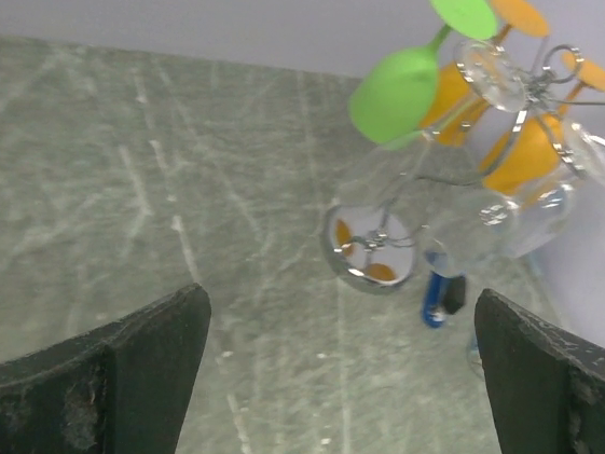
How far away does point (235, 438) sit from the point where this was shot in centimeters? Reply in plain English. -> Depth: 46.4 centimetres.
What's the depth to point (597, 418) in centimeters? Reply in plain English. -> Roughly 6.6 centimetres.
How far from the camera would you say point (23, 174) is in centimeters? Reply in plain English. -> Looks like 52.5 centimetres.
Please verify whether the lens is less than 90 centimetres from point (154, 200). Answer yes or no. -> yes
Find out if point (401, 91) is farther than 20 centimetres from the camera
Answer yes or no. -> yes
What distance separates point (64, 289) from the camera in centimeters? Reply in plain English. -> Somewhere near 47.8 centimetres.
Find the depth of point (187, 365). Answer in centimeters. Reply in plain English. -> Roughly 13.4 centimetres.
Between point (154, 200) and point (23, 174), how far is it in centimeters? Reply in plain English. -> Around 13.0 centimetres, point to point.
